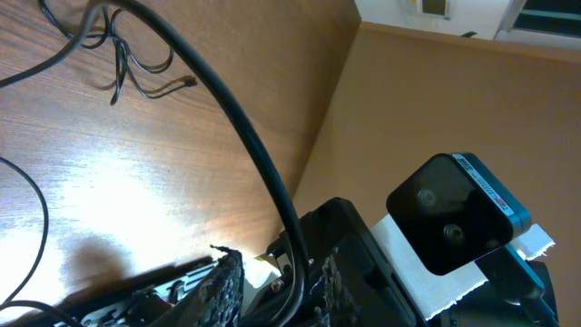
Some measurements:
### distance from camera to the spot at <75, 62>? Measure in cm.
30.8 centimeters

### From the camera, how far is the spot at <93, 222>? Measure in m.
0.394 meters

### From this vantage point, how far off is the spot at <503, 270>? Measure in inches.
4.5 inches

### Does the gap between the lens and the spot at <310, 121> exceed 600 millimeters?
yes

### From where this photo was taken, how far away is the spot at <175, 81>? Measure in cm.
42.3 centimeters

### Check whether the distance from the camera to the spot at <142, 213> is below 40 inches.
yes

